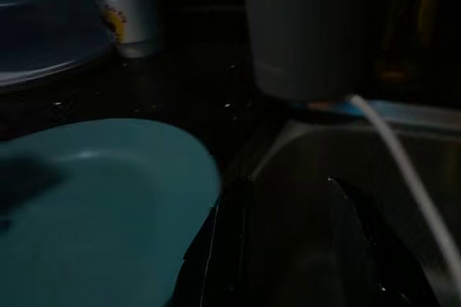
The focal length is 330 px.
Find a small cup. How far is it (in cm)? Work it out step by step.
Location: (129, 10)
Edge pixels: (109, 26), (158, 20)
Apparent size = √((158 - 109)² + (26 - 20)²) = 49 px
Physical size ≈ 6.5 cm
Distance = focal length × physical size / apparent size = 330 × 6.5 / 49 = 43.8 cm
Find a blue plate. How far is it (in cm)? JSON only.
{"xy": [110, 198], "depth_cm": 21.8}
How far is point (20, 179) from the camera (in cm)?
24.4
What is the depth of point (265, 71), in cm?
31.7
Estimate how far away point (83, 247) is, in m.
0.19
